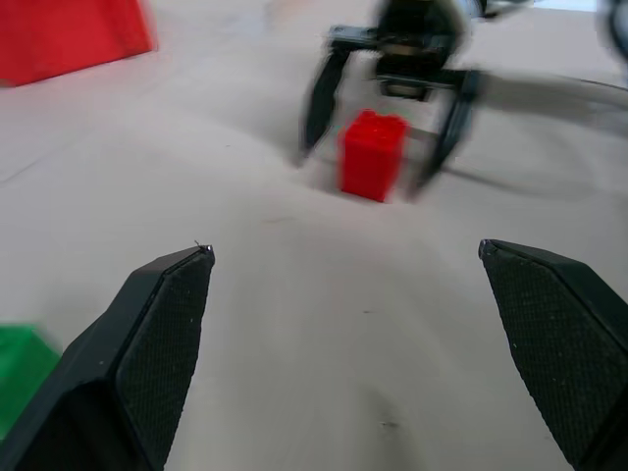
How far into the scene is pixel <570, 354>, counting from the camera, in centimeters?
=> 6.8 centimeters.
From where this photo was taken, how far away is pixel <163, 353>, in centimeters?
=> 6.9 centimeters.
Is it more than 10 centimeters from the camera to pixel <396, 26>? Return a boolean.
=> True
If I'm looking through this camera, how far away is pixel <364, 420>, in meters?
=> 0.148 meters.
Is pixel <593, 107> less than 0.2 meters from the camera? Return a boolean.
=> False
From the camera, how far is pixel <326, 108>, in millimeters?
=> 264 millimeters.
